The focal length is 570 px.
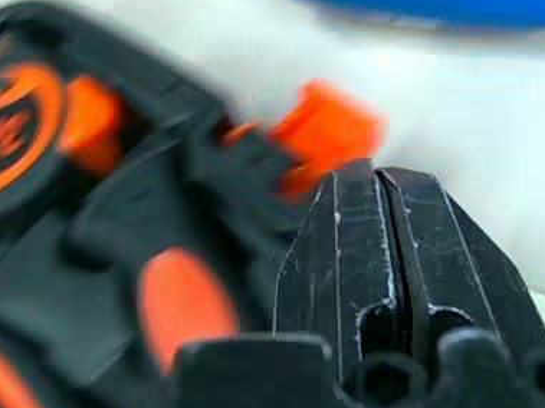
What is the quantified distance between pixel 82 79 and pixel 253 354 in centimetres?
13.3

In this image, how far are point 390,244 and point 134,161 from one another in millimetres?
101

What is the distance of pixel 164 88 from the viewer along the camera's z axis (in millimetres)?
163

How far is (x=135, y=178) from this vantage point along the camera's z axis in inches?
6.02

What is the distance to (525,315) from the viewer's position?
64 millimetres

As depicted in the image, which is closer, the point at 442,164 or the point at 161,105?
the point at 161,105

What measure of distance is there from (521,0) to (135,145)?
0.520 feet

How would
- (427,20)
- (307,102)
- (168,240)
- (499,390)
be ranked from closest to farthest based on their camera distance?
1. (499,390)
2. (168,240)
3. (307,102)
4. (427,20)

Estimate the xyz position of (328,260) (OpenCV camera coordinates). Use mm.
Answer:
(7, 7, 71)

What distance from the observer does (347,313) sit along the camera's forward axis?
2.47 inches

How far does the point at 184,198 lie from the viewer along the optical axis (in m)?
0.15

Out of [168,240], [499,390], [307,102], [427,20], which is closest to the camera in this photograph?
[499,390]

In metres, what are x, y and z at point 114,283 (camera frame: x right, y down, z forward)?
(-0.038, 0.019, 0.145)

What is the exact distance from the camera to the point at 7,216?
0.16 metres

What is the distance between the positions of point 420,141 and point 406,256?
5.77 inches

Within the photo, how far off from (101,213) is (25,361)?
0.04 metres

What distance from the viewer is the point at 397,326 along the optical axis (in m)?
0.07

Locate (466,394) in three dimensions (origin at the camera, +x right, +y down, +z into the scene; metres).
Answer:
(0.019, 0.019, 0.056)

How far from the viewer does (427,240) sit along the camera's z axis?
0.07 meters

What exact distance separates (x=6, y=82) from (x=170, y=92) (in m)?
0.05

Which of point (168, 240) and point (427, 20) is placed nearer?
point (168, 240)

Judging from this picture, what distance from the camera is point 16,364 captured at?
0.15 metres

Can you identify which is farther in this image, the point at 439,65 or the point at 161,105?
the point at 439,65
